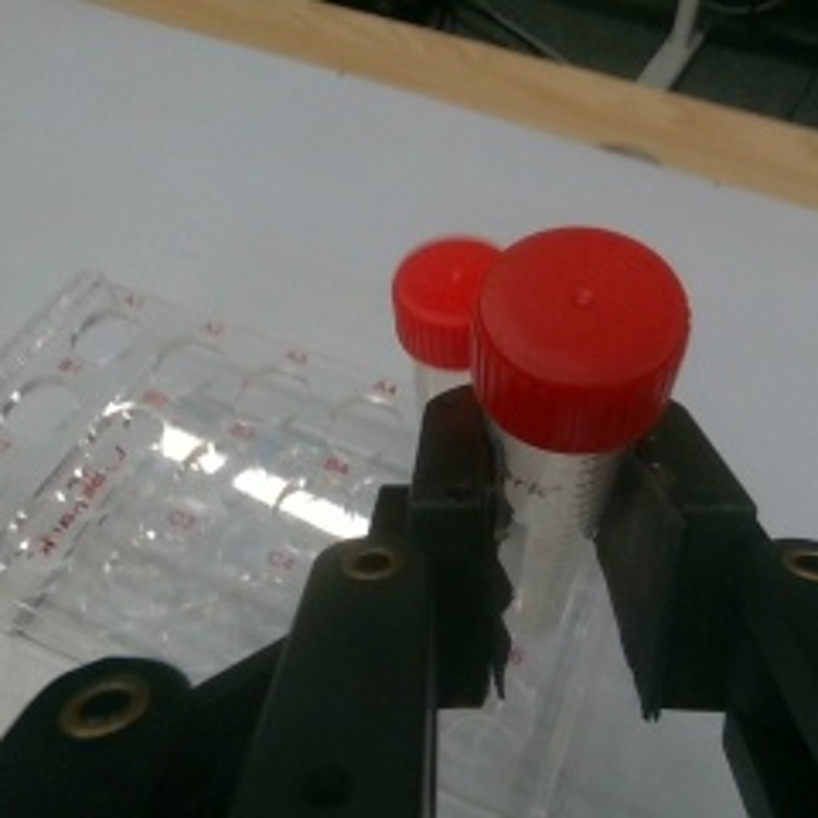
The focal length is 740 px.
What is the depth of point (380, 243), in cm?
31.0
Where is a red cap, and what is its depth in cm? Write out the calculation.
Location: (581, 325)
Endpoints: (581, 230), (581, 451)
Size in pixels = 451 - 230 = 221 px
Actual size ~ 2.3 cm
Distance from the camera = focal length * actual size / size in pixels = 740 * 2.3 / 221 = 7.7 cm
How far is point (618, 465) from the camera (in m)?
0.087
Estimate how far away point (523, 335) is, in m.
0.070
